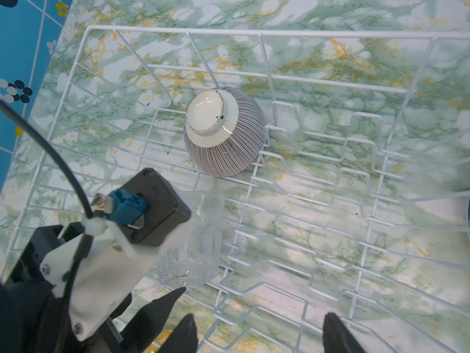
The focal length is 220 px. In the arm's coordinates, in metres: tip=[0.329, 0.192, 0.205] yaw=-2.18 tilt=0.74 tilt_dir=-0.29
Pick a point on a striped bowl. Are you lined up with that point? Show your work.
Striped bowl: at (228, 143)
Going straight down, the gripper lands at: (300, 276)
Offset right in the picture: about -0.068 m
Offset up in the picture: about 0.141 m
Picture right, in the arm's axes = (cos(yaw), sin(yaw)) = (cos(-2.18), sin(-2.18)) = (-0.572, -0.820)
Picture up, in the arm's axes = (-sin(yaw), cos(yaw)) = (0.820, -0.572)
Move = offset right * picture right + offset up * picture up = -0.068 * (-0.572, -0.820) + 0.141 * (0.820, -0.572) = (0.155, -0.025) m
New position = tip + move = (0.329, 0.192) + (0.155, -0.025) = (0.484, 0.167) m
Length of the move = sqrt(0.155^2 + (-0.025)^2) = 0.157 m
Lined up (within 0.02 m)? 0.157 >= 0.02, so no
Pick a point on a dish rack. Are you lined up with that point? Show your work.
Dish rack: at (302, 33)
Going straight down, the gripper lands at: (300, 276)
Offset right in the picture: about 0.023 m
Offset up in the picture: about 0.207 m
Picture right, in the arm's axes = (cos(yaw), sin(yaw)) = (cos(-2.18), sin(-2.18)) = (-0.572, -0.820)
Picture up, in the arm's axes = (-sin(yaw), cos(yaw)) = (0.820, -0.572)
Move = offset right * picture right + offset up * picture up = 0.023 * (-0.572, -0.820) + 0.207 * (0.820, -0.572) = (0.157, -0.137) m
New position = tip + move = (0.329, 0.192) + (0.157, -0.137) = (0.486, 0.055) m
Length of the move = sqrt(0.157^2 + (-0.137)^2) = 0.208 m
Lined up (within 0.02 m)? 0.208 >= 0.02, so no
